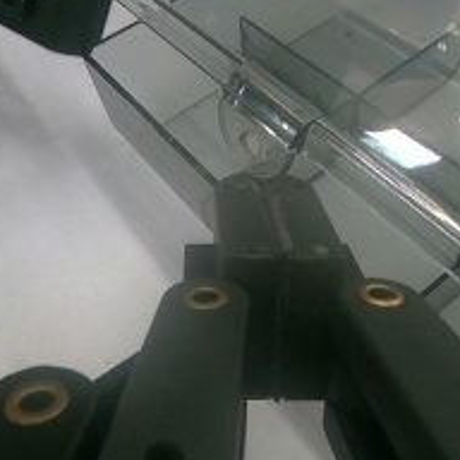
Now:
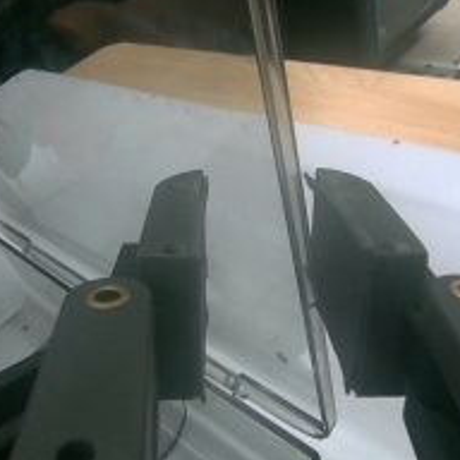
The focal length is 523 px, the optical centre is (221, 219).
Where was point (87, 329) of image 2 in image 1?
on the gripper
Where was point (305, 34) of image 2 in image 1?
out of view
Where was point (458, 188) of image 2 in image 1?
out of view
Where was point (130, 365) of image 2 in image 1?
on the gripper
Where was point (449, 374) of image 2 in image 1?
on the gripper
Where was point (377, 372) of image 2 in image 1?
on the gripper
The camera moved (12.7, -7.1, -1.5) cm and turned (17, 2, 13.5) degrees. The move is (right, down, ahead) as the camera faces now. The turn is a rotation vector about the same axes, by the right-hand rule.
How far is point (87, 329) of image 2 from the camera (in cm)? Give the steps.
Match in image 1: it moves with the camera, so can't triangulate
Depth ≈ 6.2 cm
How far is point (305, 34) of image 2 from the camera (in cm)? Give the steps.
Match in image 1: out of view, so can't triangulate
Depth ≈ 142.0 cm
